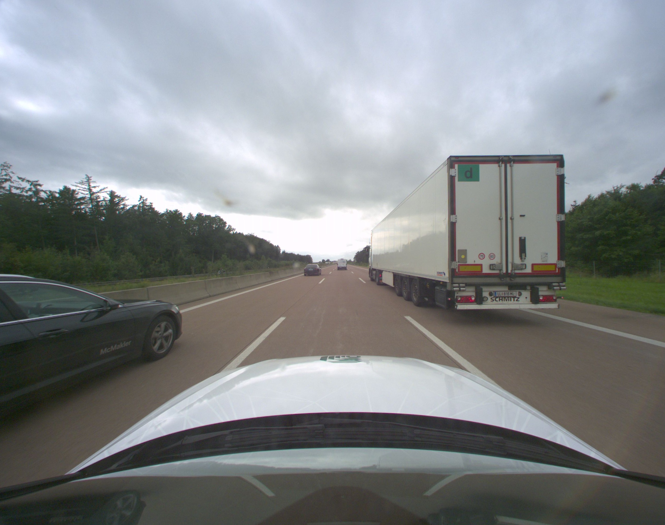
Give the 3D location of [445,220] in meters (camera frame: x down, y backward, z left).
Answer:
(-0.95, -5.85, -2.55)

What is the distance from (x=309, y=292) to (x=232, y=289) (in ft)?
15.4

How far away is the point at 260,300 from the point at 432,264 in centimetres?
705

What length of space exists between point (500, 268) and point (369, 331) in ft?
9.32

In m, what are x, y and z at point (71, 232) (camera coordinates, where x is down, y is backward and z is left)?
(-7.41, -64.55, 68.85)

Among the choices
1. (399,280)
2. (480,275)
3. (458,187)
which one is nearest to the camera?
(480,275)

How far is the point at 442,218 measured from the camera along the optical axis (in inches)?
239

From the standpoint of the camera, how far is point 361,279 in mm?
22507

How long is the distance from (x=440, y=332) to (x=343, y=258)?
44.8 metres

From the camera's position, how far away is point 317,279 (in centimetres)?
2373

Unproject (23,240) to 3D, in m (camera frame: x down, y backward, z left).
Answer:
(-4.68, -57.14, 71.96)

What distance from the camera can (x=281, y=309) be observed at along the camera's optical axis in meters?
8.32

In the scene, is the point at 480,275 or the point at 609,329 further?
the point at 609,329

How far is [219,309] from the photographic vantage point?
8.51 metres

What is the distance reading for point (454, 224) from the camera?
5477mm

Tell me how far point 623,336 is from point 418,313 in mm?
4058

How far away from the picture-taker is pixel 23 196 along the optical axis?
5641 centimetres

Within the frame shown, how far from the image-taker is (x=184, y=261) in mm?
68597

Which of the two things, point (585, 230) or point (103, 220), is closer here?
point (585, 230)

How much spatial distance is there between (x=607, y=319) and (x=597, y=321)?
0.54 m

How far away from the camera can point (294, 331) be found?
18.6ft

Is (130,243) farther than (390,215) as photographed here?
Yes

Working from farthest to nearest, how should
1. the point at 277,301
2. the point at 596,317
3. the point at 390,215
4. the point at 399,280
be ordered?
the point at 390,215
the point at 399,280
the point at 277,301
the point at 596,317
